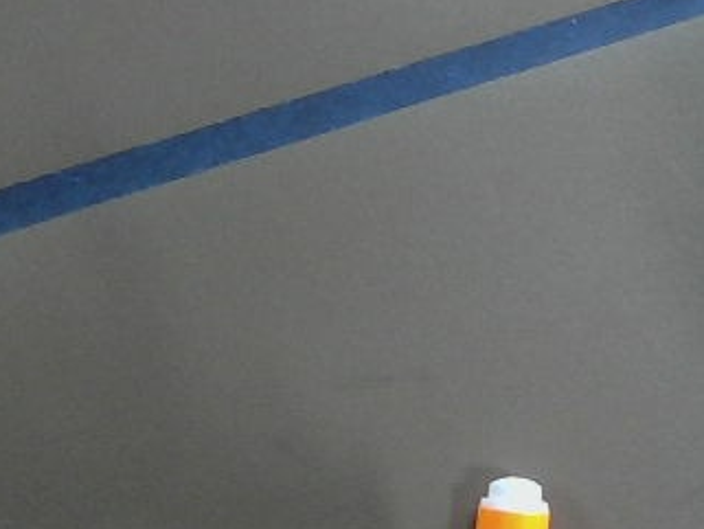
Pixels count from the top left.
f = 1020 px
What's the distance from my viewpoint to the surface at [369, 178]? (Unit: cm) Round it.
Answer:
24
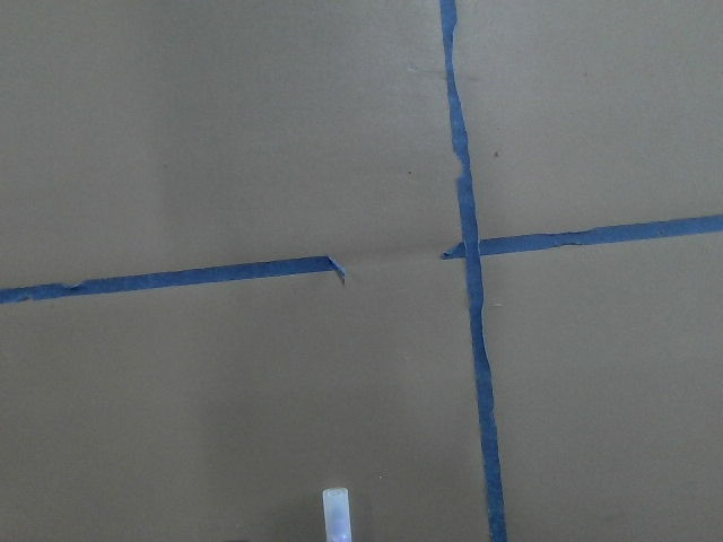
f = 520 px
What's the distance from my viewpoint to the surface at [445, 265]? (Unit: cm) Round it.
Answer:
33
